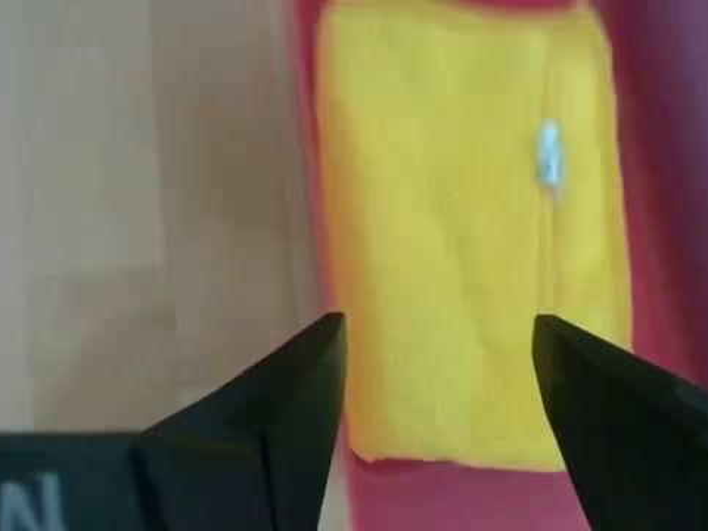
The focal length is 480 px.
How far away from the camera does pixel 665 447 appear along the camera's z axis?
57mm

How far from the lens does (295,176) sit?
0.684 ft

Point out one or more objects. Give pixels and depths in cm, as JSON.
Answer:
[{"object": "yellow towel", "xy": [462, 221], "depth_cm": 15.7}]

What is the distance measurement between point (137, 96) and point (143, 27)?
0.101 ft

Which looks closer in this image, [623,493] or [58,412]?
[623,493]

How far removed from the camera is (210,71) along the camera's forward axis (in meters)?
0.208

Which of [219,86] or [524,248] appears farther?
[219,86]

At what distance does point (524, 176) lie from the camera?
15.7 centimetres

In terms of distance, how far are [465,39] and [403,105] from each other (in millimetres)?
35

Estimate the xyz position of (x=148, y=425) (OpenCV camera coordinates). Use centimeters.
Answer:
(-7.5, 5.9, 18.1)

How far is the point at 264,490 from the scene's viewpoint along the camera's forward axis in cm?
6.7

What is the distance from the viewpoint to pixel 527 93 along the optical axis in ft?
0.530

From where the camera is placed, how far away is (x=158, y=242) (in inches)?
7.56

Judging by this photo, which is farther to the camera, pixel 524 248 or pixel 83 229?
pixel 83 229

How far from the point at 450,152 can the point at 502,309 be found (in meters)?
0.055

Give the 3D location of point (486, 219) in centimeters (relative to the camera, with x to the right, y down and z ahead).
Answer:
(4.4, -1.5, 15.7)

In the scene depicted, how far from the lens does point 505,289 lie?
0.156 m

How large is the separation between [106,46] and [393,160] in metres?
0.131
